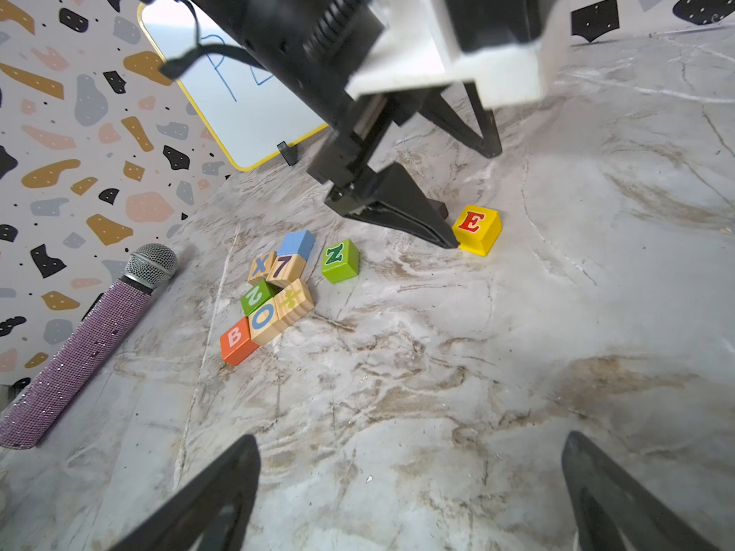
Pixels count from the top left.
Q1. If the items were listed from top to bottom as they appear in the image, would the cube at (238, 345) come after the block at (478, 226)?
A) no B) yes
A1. B

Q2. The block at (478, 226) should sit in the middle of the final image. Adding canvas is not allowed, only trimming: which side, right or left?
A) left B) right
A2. A

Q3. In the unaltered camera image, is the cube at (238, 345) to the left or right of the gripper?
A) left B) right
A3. A

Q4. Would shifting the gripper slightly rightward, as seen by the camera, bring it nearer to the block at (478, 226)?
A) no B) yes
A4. B

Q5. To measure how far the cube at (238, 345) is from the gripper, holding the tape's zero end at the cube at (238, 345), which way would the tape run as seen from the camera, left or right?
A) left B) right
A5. B

